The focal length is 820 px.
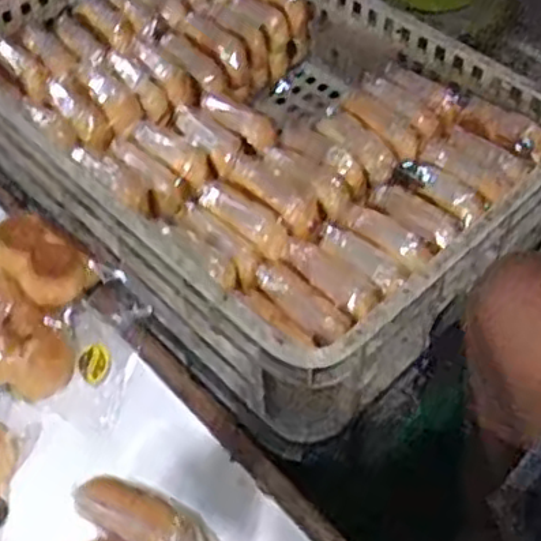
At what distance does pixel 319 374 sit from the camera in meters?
0.643

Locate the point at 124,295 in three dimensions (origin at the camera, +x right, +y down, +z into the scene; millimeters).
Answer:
(-140, 22, 800)

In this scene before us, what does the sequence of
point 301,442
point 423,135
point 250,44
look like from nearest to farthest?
1. point 301,442
2. point 423,135
3. point 250,44

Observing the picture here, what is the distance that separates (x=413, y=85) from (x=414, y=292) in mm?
272

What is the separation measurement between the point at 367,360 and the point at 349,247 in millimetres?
107

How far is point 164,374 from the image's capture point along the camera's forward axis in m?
0.810

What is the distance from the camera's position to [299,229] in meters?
0.757

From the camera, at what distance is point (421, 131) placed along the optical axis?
819mm

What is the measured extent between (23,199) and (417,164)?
1.443 ft

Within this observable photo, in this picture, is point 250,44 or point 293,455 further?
point 250,44

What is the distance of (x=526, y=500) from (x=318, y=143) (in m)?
0.390

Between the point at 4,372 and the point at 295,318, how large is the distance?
0.275 meters

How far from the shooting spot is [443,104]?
82.8 cm

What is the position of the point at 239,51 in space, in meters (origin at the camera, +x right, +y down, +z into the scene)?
(-0.036, -0.249, 0.912)

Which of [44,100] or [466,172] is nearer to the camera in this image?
[466,172]

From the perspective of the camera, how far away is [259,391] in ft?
2.370

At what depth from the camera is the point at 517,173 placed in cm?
78.2

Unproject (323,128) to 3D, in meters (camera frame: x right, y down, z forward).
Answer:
(0.054, -0.144, 0.821)

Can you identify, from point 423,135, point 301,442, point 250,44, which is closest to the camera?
point 301,442

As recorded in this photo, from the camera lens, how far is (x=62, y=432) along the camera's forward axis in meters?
0.782

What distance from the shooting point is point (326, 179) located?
2.567 feet

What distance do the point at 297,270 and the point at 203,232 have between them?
9.3cm

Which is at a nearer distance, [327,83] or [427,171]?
[427,171]
